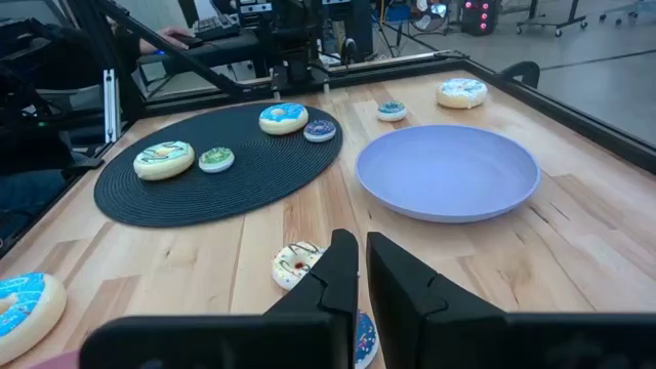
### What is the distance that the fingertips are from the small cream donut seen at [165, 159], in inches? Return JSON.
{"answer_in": 17.1}

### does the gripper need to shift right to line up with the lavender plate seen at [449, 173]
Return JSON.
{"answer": true}

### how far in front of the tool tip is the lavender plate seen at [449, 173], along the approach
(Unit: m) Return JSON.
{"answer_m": 0.278}

